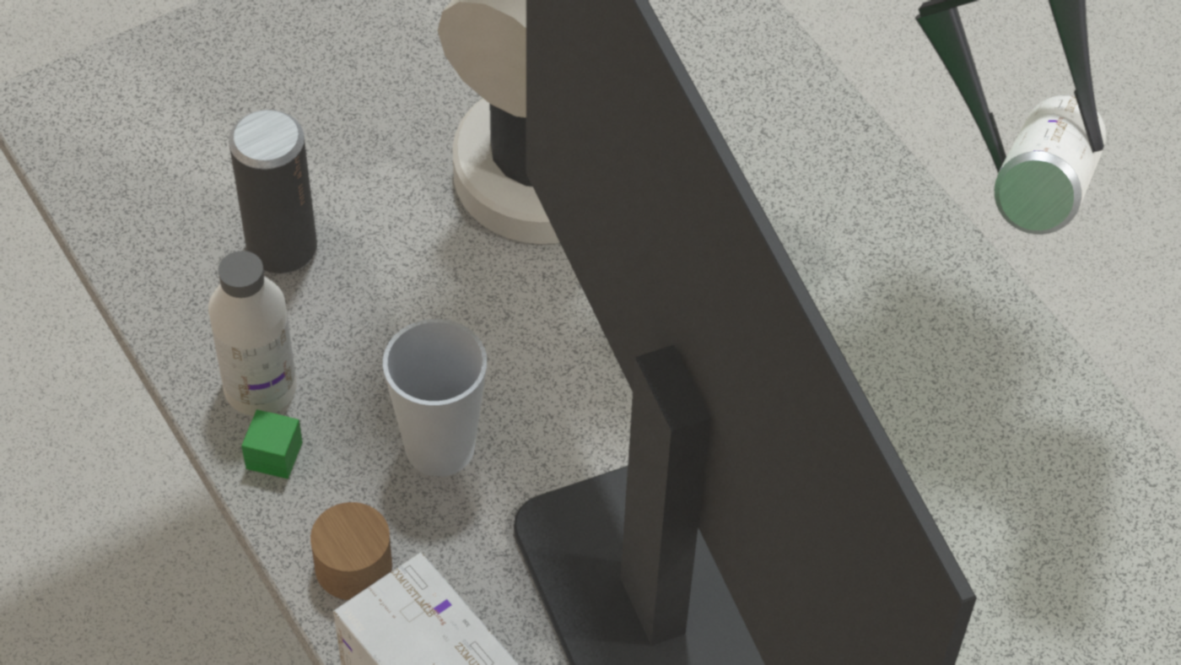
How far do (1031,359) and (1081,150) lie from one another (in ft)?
1.003

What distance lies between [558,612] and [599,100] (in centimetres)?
38.3

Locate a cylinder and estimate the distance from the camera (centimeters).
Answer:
(350, 548), 159.6 centimeters

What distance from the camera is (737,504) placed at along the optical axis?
1385 mm

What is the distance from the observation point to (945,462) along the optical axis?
1.693 m

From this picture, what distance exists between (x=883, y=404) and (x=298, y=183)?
1.473 ft

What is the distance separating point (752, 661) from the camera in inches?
62.59

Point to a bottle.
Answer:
(251, 337)

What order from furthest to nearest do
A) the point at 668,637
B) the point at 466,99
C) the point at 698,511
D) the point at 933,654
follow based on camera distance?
the point at 466,99 → the point at 668,637 → the point at 698,511 → the point at 933,654

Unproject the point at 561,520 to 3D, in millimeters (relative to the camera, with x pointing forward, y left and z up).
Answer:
(1648, 20, -130)

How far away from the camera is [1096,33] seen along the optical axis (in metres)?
2.779

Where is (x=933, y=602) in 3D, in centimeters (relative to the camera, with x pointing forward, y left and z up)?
(111.3, -16.0, -12.6)

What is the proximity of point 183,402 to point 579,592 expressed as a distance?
12.76 inches

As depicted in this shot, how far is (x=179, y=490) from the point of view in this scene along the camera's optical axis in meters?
2.404

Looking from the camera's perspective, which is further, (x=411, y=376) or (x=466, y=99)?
(x=466, y=99)

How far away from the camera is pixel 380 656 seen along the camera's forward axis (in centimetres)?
150.9

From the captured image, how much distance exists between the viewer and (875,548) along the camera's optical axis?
1.170m

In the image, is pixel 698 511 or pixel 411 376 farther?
pixel 411 376

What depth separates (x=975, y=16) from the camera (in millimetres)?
2790
